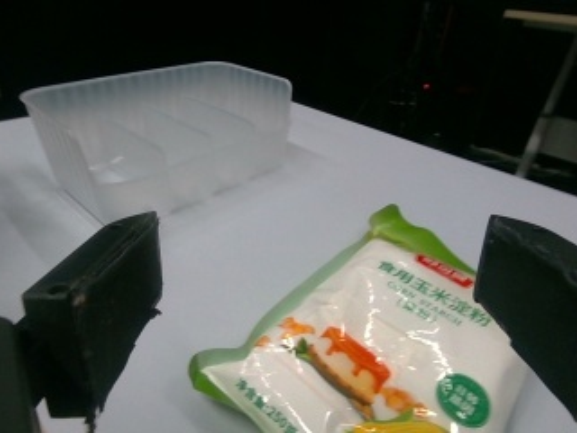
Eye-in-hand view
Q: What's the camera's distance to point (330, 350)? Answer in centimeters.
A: Around 21.3cm.
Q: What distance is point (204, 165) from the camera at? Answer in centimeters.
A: Around 35.3cm.
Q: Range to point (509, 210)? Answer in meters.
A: Around 0.402m.
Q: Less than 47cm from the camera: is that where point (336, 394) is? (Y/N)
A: Y.
